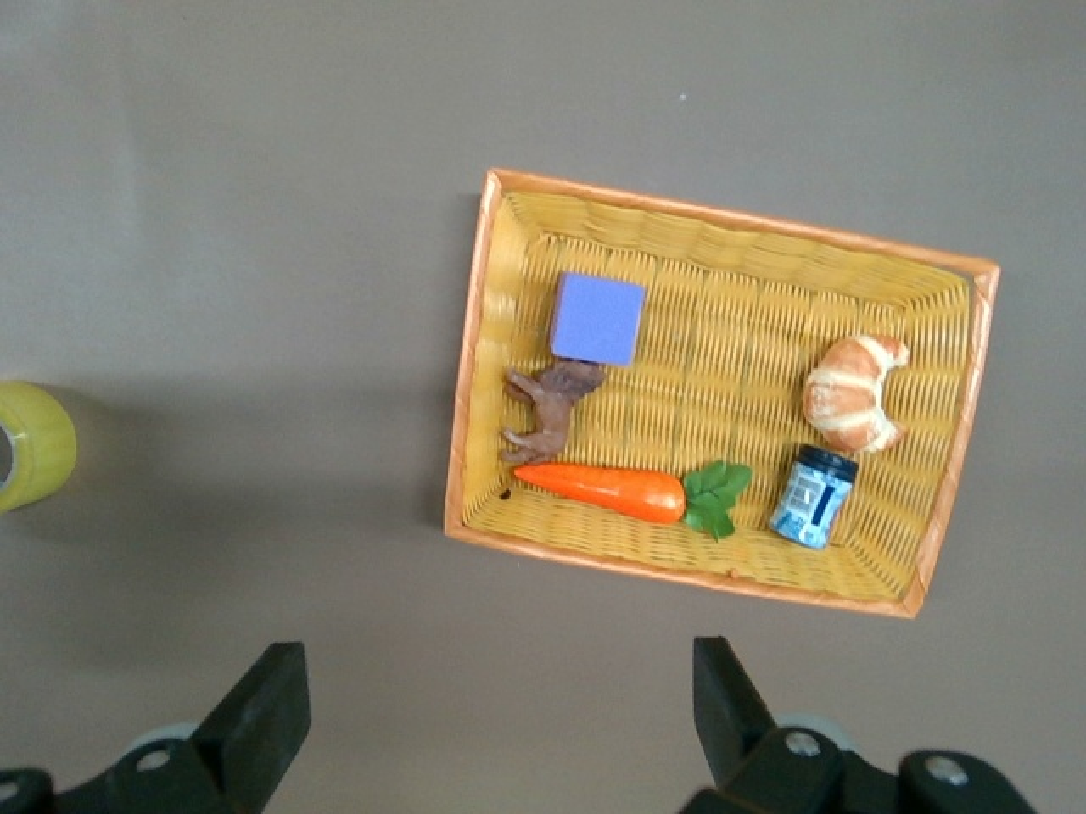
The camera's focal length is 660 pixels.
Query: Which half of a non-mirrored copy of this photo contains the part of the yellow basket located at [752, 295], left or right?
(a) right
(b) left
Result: a
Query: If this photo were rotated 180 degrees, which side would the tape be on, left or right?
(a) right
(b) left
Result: a
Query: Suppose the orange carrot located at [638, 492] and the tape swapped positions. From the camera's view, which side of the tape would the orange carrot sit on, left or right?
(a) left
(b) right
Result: a
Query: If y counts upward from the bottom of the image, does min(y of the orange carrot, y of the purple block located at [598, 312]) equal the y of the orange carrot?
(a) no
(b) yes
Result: b
